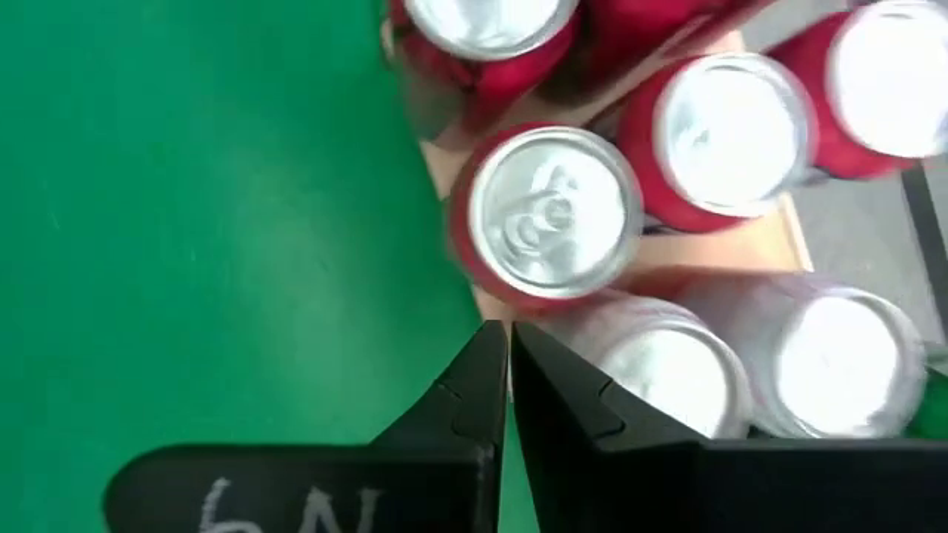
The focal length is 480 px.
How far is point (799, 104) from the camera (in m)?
0.16
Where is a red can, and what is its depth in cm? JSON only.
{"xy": [713, 128], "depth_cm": 15.8}
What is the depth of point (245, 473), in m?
0.04
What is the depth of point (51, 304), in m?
0.29
